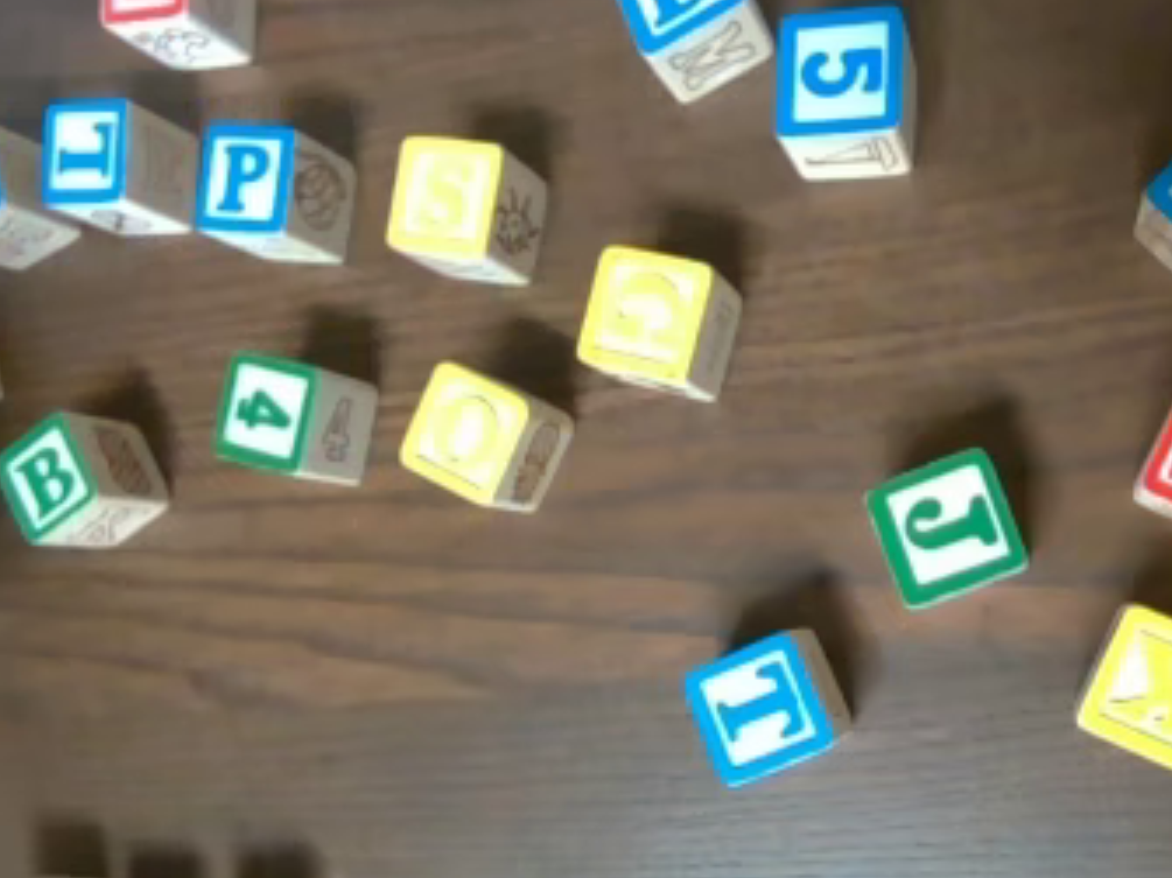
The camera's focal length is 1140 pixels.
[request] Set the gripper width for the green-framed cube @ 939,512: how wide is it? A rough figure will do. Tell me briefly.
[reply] Somewhere near 3 centimeters.
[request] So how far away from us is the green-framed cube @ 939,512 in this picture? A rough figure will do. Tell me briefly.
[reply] Looks like 26 centimeters.
